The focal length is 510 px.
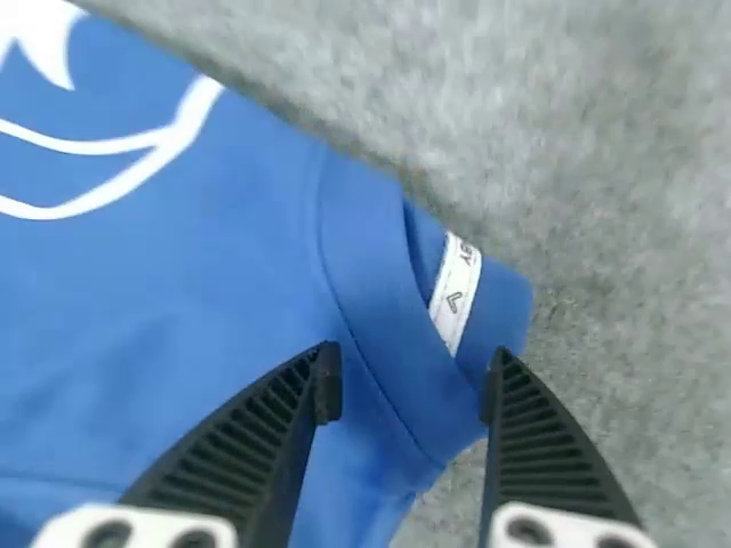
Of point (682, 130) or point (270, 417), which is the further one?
point (682, 130)

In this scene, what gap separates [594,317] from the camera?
0.524ft

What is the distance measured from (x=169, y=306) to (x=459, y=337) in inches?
3.00

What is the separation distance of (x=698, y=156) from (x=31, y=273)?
19.2 cm

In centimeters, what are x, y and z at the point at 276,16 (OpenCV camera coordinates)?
(-2.8, -7.3, 14.5)

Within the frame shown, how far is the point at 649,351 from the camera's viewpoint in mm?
162

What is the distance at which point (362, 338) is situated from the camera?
13.5 centimetres

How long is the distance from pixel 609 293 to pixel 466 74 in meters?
0.079

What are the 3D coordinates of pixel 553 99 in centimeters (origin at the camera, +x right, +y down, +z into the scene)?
(5.2, -5.2, 15.4)

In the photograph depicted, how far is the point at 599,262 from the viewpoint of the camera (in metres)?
0.158

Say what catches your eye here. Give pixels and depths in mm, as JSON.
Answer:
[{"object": "white neck label", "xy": [455, 290], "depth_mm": 136}, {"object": "collar", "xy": [366, 264], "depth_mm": 134}]

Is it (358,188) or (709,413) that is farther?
(709,413)

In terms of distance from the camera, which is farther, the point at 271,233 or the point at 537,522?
the point at 271,233

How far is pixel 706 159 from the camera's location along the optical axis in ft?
0.525

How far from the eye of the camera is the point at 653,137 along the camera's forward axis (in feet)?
0.517

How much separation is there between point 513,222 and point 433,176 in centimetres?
2.8

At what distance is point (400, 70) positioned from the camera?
0.150 m

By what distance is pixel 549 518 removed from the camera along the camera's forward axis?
73 millimetres
